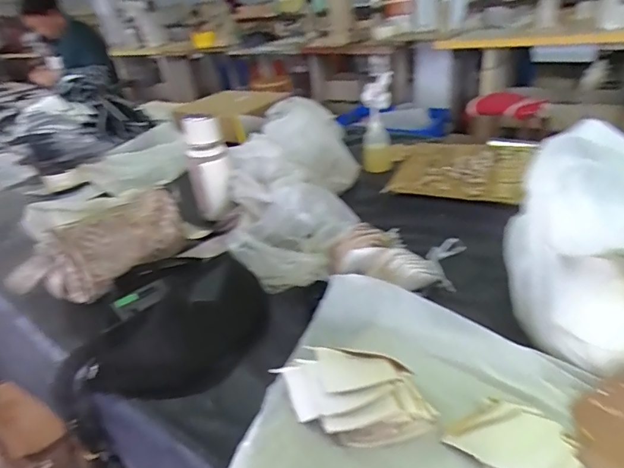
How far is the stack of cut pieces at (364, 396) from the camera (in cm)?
46.5
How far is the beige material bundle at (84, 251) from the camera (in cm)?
74.9
